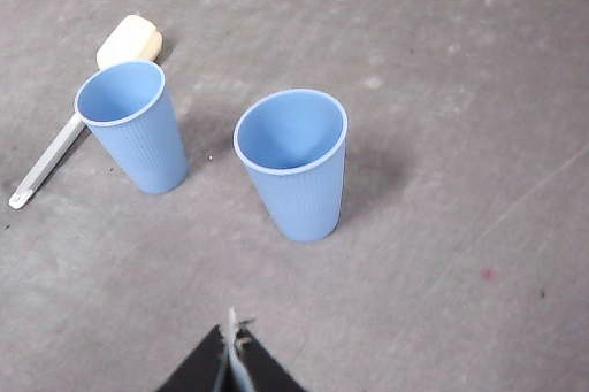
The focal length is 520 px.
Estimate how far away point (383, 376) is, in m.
0.367
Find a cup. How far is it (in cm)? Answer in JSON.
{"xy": [123, 102], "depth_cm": 48.8}
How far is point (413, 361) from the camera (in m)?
0.368
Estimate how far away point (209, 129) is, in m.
0.553
